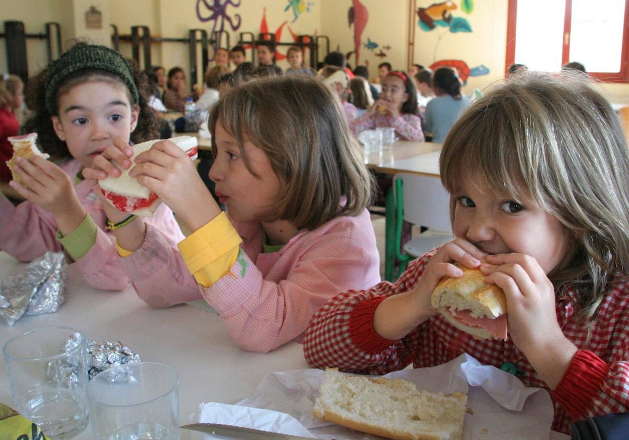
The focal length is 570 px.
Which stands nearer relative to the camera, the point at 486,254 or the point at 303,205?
the point at 486,254

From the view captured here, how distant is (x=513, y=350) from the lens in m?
1.11

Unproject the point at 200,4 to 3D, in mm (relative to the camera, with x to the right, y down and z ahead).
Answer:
(-2014, -3801, 10016)

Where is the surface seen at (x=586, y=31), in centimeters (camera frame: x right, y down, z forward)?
(425, -294, 886)

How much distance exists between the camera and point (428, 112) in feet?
18.8

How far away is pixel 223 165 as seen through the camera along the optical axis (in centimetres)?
142

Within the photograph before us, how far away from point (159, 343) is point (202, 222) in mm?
276

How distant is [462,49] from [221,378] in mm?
10105

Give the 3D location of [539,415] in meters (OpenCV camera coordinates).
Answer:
(0.36, 0.31, 0.90)

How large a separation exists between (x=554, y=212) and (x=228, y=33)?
33.9 ft

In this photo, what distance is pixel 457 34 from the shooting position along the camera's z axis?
1016 cm

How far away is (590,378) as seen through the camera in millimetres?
858

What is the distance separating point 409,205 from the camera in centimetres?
302

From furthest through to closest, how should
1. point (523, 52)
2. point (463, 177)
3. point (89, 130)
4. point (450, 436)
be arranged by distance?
point (523, 52) → point (89, 130) → point (463, 177) → point (450, 436)

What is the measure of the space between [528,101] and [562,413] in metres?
0.56

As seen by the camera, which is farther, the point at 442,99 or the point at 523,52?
the point at 523,52

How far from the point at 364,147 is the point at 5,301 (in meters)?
3.16

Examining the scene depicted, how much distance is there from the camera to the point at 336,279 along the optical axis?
4.45ft

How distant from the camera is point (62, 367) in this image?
2.97 feet

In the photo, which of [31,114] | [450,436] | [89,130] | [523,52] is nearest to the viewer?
[450,436]

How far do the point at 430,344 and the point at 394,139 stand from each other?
3780 millimetres

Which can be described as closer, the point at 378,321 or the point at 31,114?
the point at 378,321

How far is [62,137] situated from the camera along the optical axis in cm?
197
